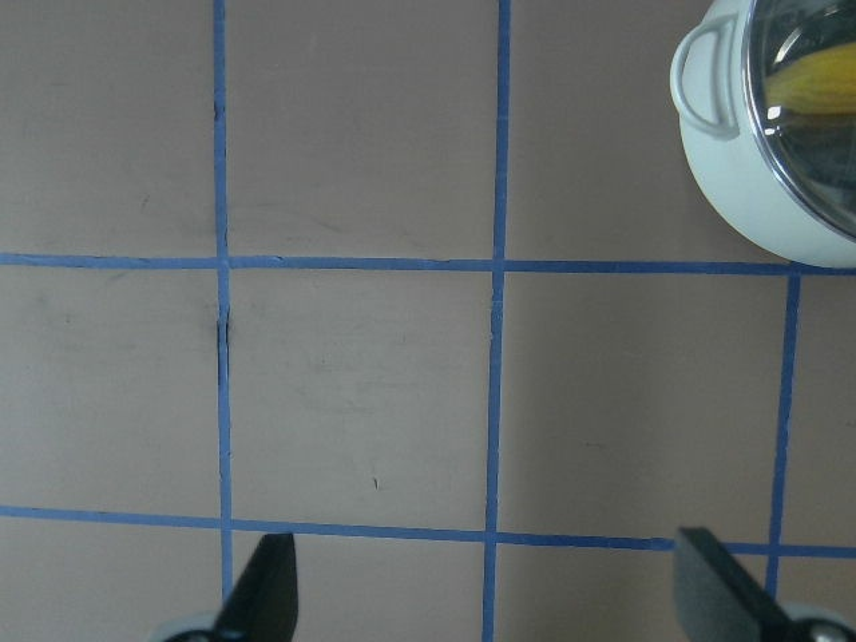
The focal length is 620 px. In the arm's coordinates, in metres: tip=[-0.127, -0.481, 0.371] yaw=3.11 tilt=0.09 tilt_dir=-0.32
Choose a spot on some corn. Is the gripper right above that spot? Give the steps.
Corn: pixel (819, 83)
Spot straight below the gripper: (485, 355)
Error right in the image ~ 0.221 m
Error up in the image ~ 0.194 m
Image right, in the arm's axes = (cos(yaw), sin(yaw)) = (cos(3.11), sin(3.11)) = (-1.000, 0.032)
Image up, in the arm's axes = (-sin(yaw), cos(yaw)) = (-0.032, -1.000)
Move = error right * image right + error up * image up = 0.221 * (-1.000, 0.032) + 0.194 * (-0.032, -1.000) = (-0.227, -0.187) m
Goal = tip + move = (-0.127, -0.481) + (-0.227, -0.187) = (-0.354, -0.668) m
Length of the move = sqrt((-0.227)**2 + (-0.187)**2) = 0.294 m
Lined up (within 0.02 m)? 0.294 >= 0.02, so no
